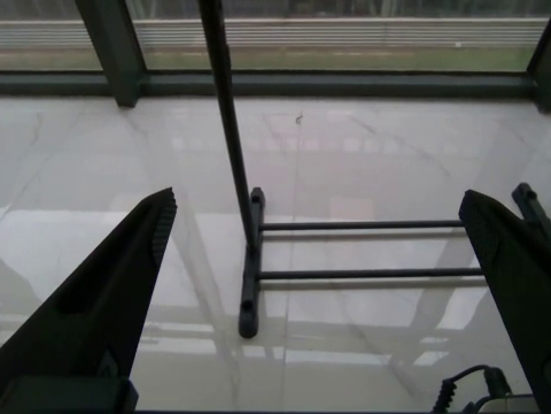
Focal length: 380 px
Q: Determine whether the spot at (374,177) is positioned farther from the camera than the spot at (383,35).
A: no
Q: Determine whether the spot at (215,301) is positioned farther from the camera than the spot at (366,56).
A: no
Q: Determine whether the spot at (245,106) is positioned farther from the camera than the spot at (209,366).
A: yes
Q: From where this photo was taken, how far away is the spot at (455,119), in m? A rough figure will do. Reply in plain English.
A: Somewhere near 1.3 meters.
